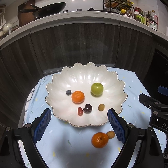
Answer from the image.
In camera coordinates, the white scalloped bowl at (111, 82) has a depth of 13 in.
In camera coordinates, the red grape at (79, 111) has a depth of 10 in.
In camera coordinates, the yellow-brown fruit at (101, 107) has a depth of 10 in.
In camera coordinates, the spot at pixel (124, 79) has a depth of 15 in.
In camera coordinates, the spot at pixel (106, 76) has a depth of 13 in.
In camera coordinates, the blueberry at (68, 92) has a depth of 12 in.
